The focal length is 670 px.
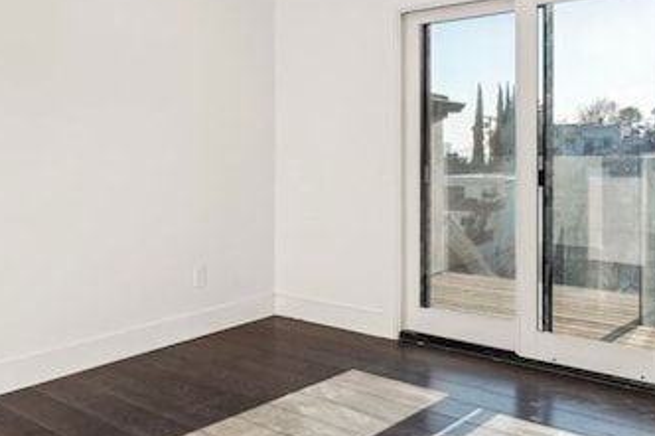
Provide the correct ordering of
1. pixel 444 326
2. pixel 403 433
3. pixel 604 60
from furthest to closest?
pixel 444 326
pixel 604 60
pixel 403 433

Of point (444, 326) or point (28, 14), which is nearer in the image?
point (28, 14)

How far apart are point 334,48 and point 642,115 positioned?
1862 millimetres

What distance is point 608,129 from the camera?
3.62 m

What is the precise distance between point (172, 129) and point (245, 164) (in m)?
0.70

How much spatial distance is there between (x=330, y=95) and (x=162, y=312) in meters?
1.79

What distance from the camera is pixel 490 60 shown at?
3993 millimetres

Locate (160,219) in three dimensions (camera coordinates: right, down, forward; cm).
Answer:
(-101, 1, 395)

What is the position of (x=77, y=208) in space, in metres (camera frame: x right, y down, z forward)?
(-1.34, -0.05, 3.46)

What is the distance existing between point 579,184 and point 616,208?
0.69ft

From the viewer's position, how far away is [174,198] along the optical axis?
4027mm

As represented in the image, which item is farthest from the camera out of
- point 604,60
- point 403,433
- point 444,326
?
point 444,326

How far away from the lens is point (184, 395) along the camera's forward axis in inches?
129

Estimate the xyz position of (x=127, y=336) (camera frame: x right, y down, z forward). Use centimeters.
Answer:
(-114, 67, 378)

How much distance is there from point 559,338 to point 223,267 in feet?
6.60

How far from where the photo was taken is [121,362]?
146 inches

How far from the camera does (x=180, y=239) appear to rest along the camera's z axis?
4.10 m

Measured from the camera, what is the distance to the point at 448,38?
4.15m

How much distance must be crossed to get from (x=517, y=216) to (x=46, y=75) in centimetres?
267

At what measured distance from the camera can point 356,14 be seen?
170 inches

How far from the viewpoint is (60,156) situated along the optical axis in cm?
334

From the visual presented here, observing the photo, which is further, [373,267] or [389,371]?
[373,267]
